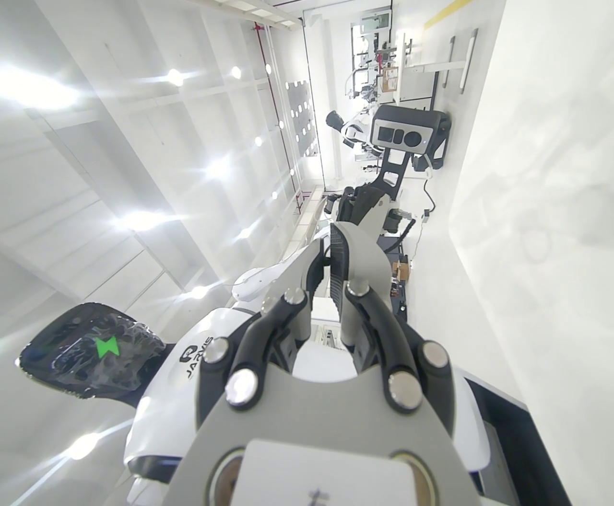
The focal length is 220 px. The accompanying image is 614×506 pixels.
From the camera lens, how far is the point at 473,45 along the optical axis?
192.3 cm

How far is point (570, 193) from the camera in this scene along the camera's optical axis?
0.769ft

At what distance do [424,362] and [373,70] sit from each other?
697.5 cm

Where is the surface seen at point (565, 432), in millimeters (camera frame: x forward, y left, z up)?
(226, -259, -211)

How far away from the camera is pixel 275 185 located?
6286mm

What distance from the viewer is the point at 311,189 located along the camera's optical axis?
7.745m

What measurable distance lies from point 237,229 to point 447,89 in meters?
4.617

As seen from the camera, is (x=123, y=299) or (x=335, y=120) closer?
(x=335, y=120)

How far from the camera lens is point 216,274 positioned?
4537 millimetres

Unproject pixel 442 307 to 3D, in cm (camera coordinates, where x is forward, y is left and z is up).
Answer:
(257.7, -141.7, -85.5)

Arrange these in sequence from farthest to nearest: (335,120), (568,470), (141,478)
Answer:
(335,120), (141,478), (568,470)

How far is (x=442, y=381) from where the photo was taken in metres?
0.063

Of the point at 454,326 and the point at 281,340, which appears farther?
the point at 454,326

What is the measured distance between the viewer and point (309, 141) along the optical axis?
7063 millimetres

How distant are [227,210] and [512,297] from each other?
516.2 centimetres

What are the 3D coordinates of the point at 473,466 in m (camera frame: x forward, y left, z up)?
(0.315, -0.219, -0.341)

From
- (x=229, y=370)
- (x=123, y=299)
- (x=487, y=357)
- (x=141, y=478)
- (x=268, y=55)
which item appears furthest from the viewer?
(x=268, y=55)

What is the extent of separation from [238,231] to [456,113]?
15.125ft

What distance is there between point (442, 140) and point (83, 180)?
4.817 meters

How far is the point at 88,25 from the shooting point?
2.694 m

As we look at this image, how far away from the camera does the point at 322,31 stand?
5524 millimetres

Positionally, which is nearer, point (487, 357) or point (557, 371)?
point (557, 371)

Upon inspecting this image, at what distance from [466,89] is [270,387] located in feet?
9.217
